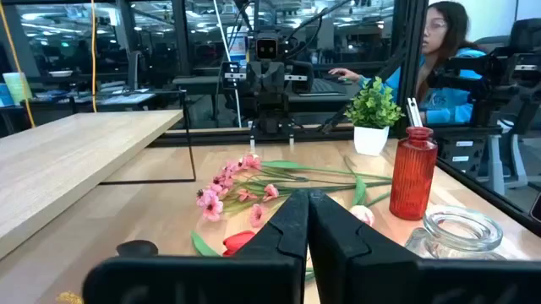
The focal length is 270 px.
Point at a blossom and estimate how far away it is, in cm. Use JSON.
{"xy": [359, 208], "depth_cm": 38.1}
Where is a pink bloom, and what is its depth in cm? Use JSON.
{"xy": [271, 190], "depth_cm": 45.8}
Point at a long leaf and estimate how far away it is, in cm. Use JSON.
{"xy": [204, 249], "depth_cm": 35.1}
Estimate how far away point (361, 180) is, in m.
0.52
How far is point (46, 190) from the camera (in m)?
0.21
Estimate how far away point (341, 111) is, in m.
0.73
